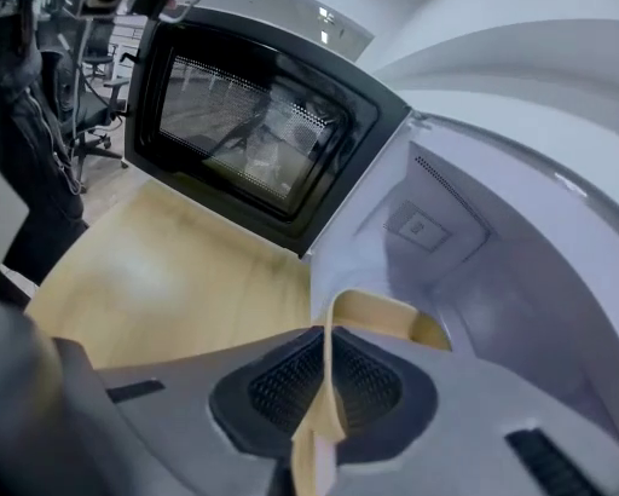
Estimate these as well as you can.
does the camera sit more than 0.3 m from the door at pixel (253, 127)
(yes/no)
No

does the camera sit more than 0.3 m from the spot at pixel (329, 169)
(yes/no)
No

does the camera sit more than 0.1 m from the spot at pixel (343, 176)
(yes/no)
Yes

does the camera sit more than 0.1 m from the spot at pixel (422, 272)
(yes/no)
Yes

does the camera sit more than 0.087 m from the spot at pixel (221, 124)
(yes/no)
Yes

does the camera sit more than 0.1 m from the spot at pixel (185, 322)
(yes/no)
Yes

